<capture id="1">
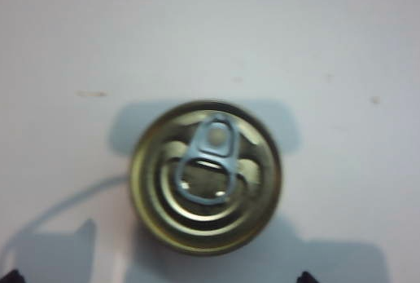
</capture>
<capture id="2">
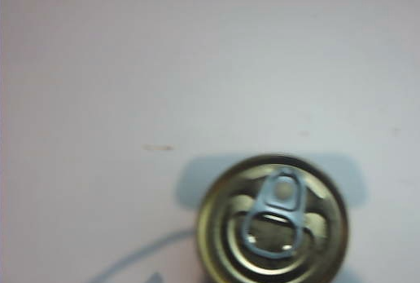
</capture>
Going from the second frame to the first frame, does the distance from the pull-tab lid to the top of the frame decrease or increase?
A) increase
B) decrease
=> B)
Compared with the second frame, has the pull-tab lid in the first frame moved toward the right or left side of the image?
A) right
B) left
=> B)
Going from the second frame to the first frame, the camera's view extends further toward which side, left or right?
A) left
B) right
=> B)
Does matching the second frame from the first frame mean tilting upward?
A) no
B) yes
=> B)
